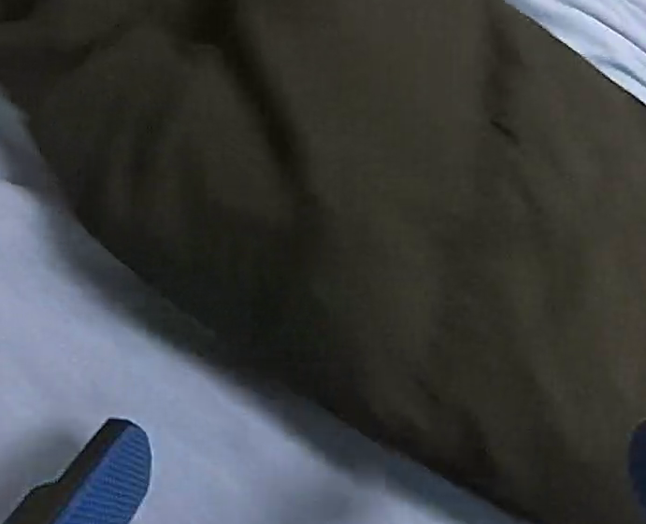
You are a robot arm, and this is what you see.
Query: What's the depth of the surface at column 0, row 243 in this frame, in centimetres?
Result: 13.3 cm.
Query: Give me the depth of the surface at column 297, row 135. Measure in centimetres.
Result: 12.1 cm.
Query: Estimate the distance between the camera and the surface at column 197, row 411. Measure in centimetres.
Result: 13.7 cm.
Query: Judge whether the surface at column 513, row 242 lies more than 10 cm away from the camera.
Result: Yes.
